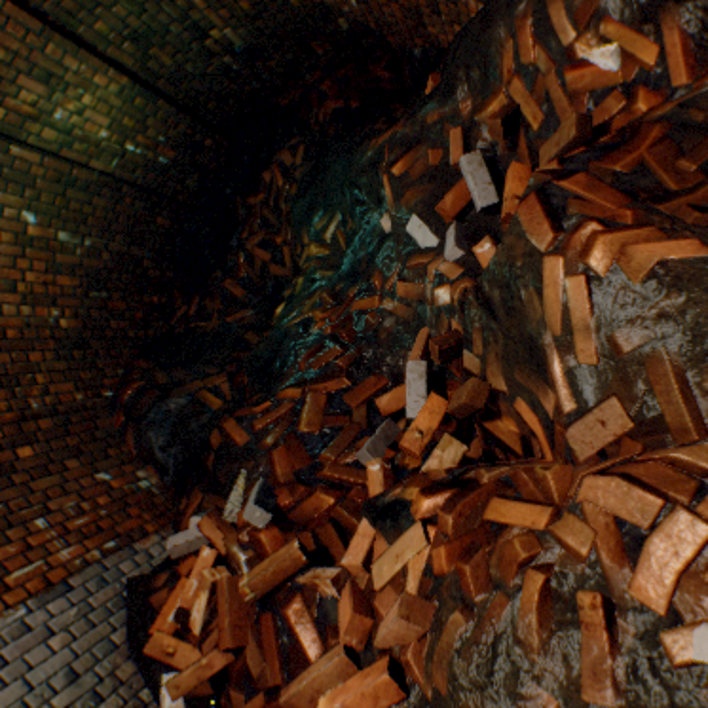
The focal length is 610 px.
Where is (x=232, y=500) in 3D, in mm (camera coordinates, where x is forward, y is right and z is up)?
(3309, -623, -772)

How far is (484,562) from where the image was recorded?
201cm

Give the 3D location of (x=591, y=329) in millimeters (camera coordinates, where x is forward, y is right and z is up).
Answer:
(2023, 827, 86)

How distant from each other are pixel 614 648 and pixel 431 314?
218 centimetres

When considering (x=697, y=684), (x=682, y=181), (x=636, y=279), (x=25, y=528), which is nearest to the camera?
(x=697, y=684)

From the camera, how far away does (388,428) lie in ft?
11.3

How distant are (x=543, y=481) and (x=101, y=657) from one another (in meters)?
2.89

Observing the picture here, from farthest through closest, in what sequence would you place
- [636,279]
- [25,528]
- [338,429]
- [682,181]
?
1. [25,528]
2. [338,429]
3. [682,181]
4. [636,279]

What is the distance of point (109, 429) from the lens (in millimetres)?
5445

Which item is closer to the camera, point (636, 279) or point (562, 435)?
point (636, 279)

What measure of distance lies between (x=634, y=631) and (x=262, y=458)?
7.66ft

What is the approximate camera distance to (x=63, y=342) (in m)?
5.43

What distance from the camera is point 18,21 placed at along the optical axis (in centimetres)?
409

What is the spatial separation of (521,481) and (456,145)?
2.19 m

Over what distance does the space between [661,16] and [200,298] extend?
5378mm

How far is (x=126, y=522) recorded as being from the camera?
4731mm

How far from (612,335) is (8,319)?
4.58 meters

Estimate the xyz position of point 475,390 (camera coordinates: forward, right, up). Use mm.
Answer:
(2597, 538, -156)

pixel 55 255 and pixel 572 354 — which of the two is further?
pixel 55 255

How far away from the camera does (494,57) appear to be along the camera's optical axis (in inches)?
126

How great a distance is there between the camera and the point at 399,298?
3794 millimetres

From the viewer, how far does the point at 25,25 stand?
13.6 feet

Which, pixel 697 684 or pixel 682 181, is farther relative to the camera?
pixel 682 181
